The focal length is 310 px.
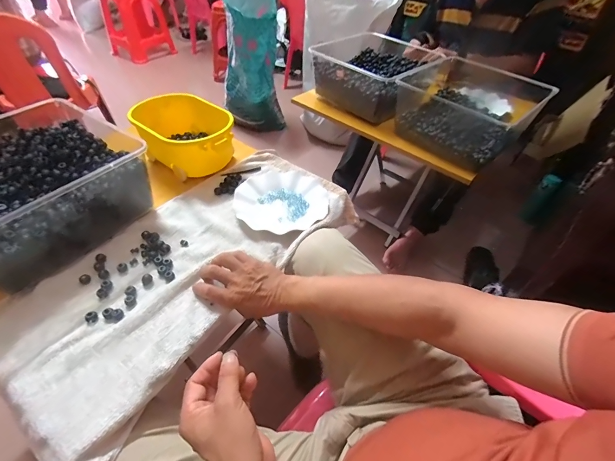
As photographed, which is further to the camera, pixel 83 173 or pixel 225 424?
pixel 83 173

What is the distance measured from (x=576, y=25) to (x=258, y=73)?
1375mm

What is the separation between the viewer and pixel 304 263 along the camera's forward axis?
1.704 ft

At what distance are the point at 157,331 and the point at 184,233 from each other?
0.187m

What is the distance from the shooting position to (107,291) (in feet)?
1.592

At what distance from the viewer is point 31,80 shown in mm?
1150

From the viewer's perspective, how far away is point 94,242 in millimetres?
535

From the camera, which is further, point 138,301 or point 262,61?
point 262,61

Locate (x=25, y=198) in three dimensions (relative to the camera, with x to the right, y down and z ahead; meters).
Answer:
(-0.482, -0.055, 0.532)

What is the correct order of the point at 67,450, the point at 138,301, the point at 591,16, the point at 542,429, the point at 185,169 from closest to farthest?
the point at 542,429 → the point at 67,450 → the point at 138,301 → the point at 185,169 → the point at 591,16

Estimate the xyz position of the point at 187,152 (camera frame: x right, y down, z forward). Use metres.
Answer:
(-0.238, -0.155, 0.619)

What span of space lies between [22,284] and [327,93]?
2.762 feet

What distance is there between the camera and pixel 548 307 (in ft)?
0.986

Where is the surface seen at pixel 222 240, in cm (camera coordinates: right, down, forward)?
(-15.5, 1.7, 56.7)

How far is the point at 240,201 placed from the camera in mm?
616

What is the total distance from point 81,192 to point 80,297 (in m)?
0.167

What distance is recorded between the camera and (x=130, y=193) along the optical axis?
1.873 feet

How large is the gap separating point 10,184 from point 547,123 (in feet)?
6.209

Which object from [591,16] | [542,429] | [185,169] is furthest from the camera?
[591,16]

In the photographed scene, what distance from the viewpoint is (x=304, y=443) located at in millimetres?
436

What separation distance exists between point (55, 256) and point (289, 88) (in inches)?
78.39

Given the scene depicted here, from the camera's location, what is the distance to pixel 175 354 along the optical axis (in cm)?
42.6

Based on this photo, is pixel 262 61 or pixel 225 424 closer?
pixel 225 424
